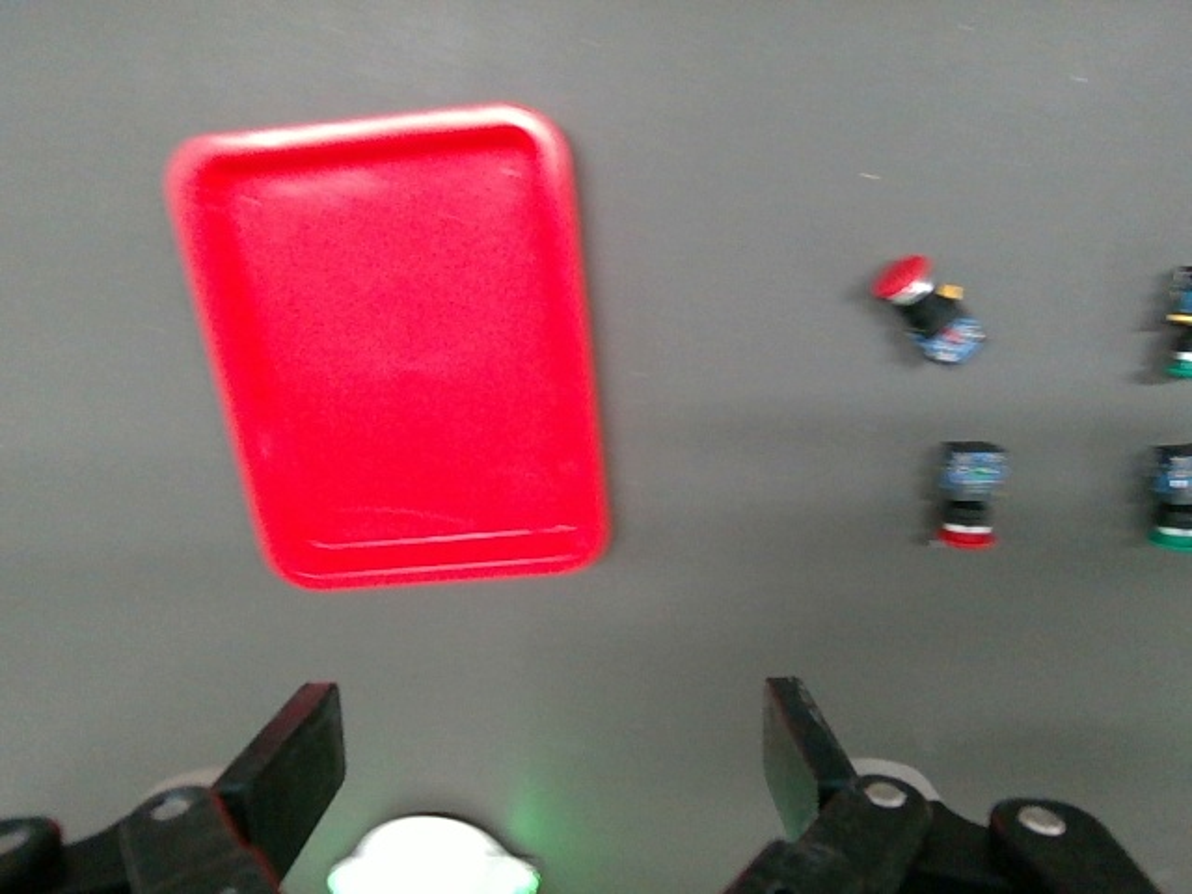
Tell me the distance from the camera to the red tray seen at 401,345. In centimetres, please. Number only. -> 53.6
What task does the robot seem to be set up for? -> Picking up or sorting push buttons
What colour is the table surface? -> The table surface is grey.
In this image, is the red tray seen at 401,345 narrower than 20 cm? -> no
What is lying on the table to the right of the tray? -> Small push-button switches
